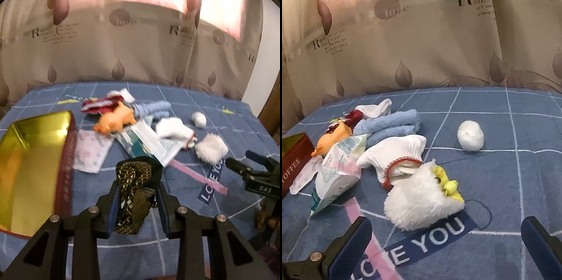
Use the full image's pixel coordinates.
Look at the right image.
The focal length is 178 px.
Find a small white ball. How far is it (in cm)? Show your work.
Position in the image: (471, 136)
Edges: (470, 120), (470, 151)
Span in pixels = 151 - 120 = 31 px
Actual span ≈ 4.3 cm
Distance = focal length * actual span / span in pixels = 178 * 4.3 / 31 = 24.7 cm
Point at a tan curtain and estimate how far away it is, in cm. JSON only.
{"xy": [447, 42], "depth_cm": 38.6}
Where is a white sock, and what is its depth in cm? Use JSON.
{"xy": [396, 152], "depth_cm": 20.2}
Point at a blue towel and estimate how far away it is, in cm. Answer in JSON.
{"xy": [389, 124], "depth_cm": 26.5}
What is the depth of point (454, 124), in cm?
30.7
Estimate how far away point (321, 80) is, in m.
0.52
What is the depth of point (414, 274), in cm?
12.8
